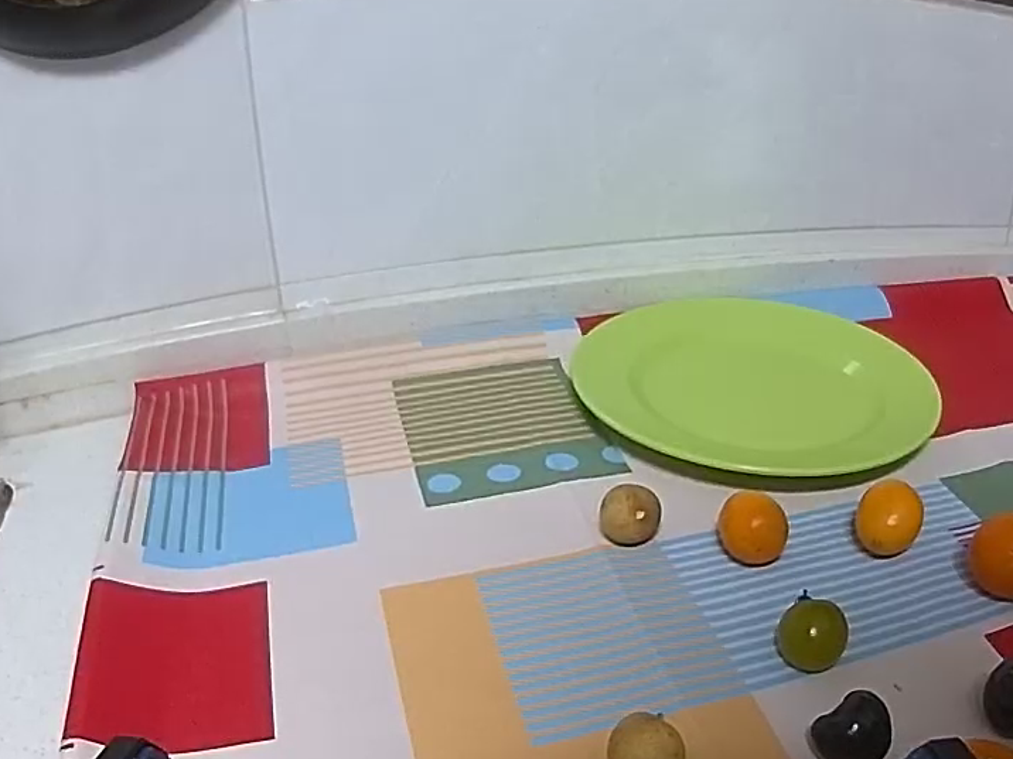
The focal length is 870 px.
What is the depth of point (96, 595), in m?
0.35
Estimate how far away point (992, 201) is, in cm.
62.2
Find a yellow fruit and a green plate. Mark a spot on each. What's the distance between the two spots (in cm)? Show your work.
Yellow fruit: at (887, 516), depth ~ 37.1 cm
Green plate: at (723, 383), depth ~ 51.4 cm
Difference across the image ~ 9.0 cm
Depth difference = 51.4 - 37.1 = 14.3 cm
Straight-line distance = sqrt(difference across the image**2 + depth difference**2) = sqrt(9.0**2 + 14.3**2) = 16.9 cm
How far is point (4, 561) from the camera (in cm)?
39.7
